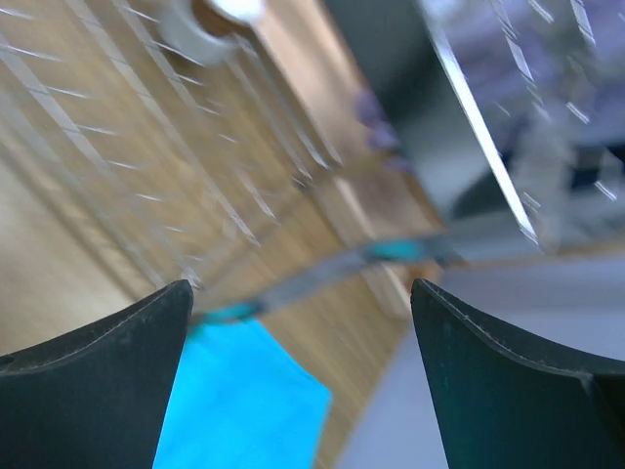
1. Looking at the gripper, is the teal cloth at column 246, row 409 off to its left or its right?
Left
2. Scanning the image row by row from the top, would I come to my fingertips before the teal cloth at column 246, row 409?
Yes
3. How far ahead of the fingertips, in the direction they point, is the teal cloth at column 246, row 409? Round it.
About 5 centimeters
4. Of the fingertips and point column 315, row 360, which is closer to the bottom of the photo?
Point column 315, row 360
